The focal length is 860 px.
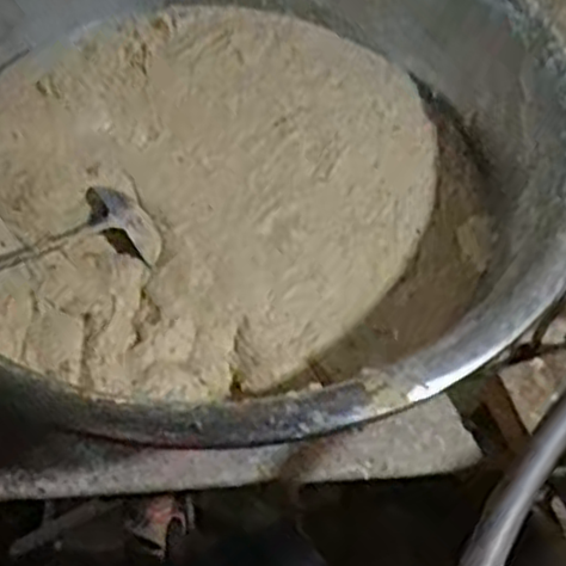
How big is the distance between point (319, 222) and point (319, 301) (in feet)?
0.27

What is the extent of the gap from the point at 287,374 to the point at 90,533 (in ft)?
2.29

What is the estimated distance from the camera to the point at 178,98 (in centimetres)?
82.6

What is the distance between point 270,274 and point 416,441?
0.18 metres

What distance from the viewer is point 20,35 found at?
866 millimetres

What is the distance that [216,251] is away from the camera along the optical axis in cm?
73.1

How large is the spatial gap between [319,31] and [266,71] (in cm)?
9.5

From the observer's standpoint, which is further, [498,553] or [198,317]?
[198,317]

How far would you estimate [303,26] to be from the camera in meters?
0.91

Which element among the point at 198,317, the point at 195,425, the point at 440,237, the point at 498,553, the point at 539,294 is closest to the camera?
the point at 498,553

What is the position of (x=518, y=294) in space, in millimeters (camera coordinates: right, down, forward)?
(157, 8, 591)

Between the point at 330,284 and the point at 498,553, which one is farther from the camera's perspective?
the point at 330,284

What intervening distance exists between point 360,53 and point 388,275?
27.6cm

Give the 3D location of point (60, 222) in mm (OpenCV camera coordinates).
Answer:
(-192, -52, 730)

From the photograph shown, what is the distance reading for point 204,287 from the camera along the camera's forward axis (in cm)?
70.4

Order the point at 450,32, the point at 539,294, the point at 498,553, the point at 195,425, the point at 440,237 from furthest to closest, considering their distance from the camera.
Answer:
1. the point at 450,32
2. the point at 440,237
3. the point at 539,294
4. the point at 195,425
5. the point at 498,553

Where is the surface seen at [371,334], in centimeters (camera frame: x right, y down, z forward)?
(7.1, 4.2, 69.9)

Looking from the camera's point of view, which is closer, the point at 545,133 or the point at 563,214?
the point at 563,214

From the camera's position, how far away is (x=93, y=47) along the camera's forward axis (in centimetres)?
85.6

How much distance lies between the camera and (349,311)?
0.71 m

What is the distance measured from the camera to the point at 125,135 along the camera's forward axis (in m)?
0.78

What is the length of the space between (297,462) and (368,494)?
2.246ft

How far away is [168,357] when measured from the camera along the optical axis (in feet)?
2.16
